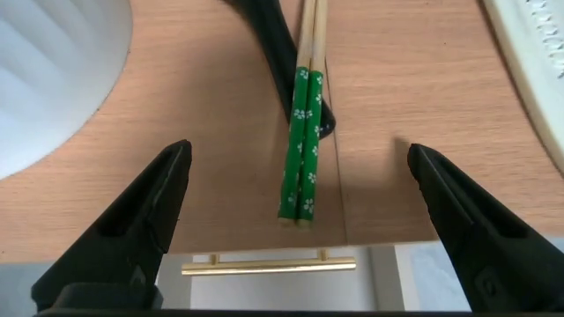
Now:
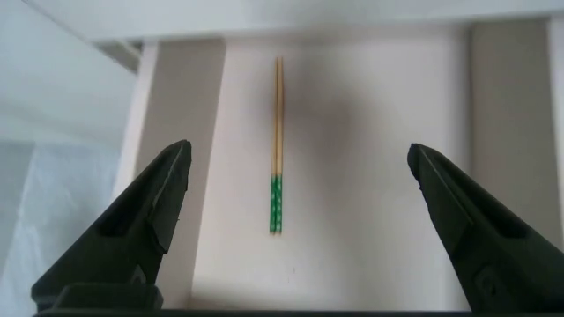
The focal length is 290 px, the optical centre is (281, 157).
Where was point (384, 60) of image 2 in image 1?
hidden
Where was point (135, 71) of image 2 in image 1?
hidden
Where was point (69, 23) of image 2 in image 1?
hidden
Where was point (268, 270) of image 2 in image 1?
out of view
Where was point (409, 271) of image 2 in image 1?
out of view
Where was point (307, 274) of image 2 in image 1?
out of view
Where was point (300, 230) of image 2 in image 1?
out of view
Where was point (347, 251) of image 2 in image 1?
out of view
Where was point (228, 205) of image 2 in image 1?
out of view
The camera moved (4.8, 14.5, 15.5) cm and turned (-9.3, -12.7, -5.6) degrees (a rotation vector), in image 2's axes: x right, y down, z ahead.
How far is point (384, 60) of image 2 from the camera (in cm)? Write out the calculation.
Same point in image 1: hidden, so can't triangulate
Estimated depth ≈ 34.8 cm
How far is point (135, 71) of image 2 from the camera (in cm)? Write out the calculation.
Same point in image 1: hidden, so can't triangulate
Estimated depth ≈ 29.8 cm
